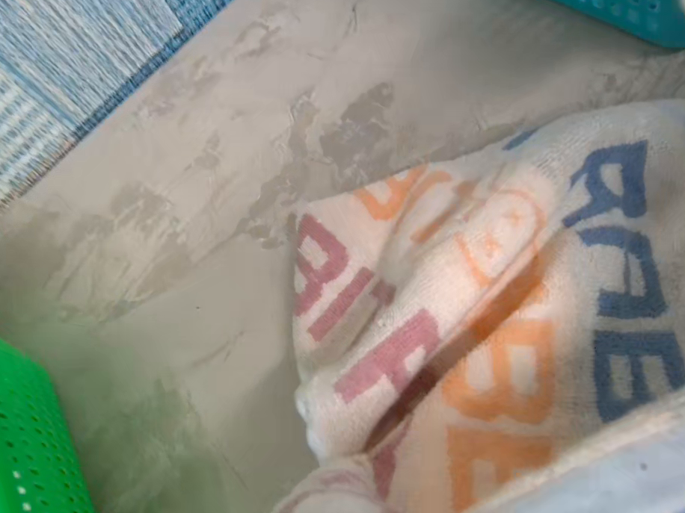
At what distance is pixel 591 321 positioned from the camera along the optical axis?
195 mm

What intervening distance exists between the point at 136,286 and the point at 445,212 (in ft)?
0.673

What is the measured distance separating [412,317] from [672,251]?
0.371 ft

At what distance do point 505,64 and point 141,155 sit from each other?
26.1 centimetres

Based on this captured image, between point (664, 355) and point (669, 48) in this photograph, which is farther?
point (669, 48)

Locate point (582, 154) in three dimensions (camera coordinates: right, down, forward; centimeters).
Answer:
(10.1, -4.1, 21.3)

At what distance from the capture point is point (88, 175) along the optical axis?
1.275 feet

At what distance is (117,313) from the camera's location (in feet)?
1.046

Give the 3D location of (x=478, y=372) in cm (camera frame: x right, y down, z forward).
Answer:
(5.0, 4.0, 18.6)

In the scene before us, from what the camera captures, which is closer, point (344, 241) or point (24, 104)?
point (344, 241)

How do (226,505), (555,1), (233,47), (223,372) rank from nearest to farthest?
(226,505), (223,372), (555,1), (233,47)

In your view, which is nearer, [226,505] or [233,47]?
[226,505]

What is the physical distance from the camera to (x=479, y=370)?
0.611ft

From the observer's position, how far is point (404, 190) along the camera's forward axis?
25.7 cm

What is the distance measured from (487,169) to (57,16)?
0.352 m

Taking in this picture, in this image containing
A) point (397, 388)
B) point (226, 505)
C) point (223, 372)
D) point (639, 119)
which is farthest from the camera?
point (223, 372)

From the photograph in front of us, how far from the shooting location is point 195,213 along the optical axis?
33.3 centimetres

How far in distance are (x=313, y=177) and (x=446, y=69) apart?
4.11 inches

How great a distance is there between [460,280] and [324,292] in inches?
3.08

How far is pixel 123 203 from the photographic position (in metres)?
0.362

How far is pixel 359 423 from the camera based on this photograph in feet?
0.601

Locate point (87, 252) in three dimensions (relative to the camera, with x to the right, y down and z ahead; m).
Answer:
(-0.178, -0.003, 0.352)

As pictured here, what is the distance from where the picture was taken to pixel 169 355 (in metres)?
0.292
